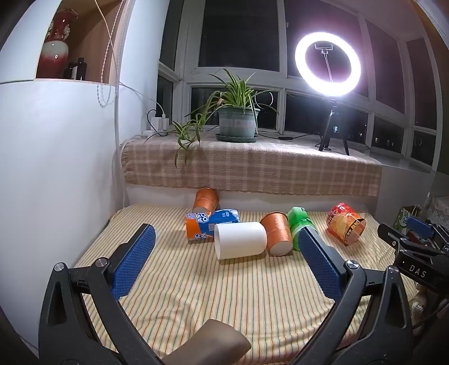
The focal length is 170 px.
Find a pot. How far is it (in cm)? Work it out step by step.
Position in the image: (236, 122)
Edge pixels: (236, 137), (239, 107)
Size in the image = sqrt((239 - 236)**2 + (137 - 107)**2) = 30 px
Actual size ~ 9.7 cm
Depth = focal length * actual size / size in the image = 170 * 9.7 / 30 = 55.0 cm
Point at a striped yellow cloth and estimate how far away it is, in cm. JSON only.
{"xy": [272, 299], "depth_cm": 22.7}
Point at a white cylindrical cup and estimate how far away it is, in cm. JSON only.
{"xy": [236, 240], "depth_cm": 29.9}
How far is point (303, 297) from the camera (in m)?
0.224
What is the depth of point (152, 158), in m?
0.480
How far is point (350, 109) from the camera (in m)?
1.078
